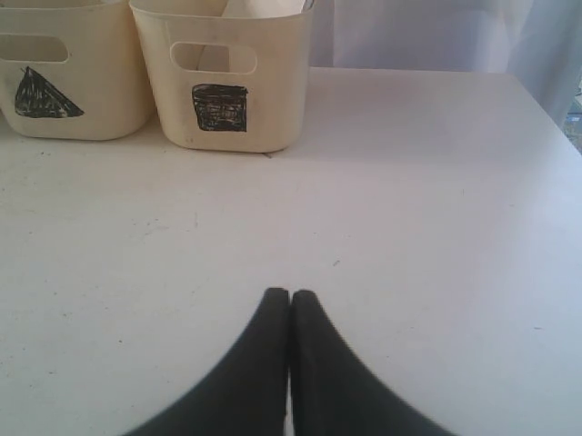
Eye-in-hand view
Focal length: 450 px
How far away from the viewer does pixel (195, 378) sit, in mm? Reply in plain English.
Seen from the camera, pixel (195, 378) lies at a depth of 268mm.
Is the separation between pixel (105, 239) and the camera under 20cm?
no
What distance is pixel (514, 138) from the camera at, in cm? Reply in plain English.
Seen from the camera, pixel (514, 138) lies at a depth of 49.8cm.
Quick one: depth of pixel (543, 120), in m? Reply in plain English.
Pixel (543, 120) lies at roughly 0.531m from the camera.
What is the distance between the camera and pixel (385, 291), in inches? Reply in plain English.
Pixel (385, 291) sits 12.6in from the camera.
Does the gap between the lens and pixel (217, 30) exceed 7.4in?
yes
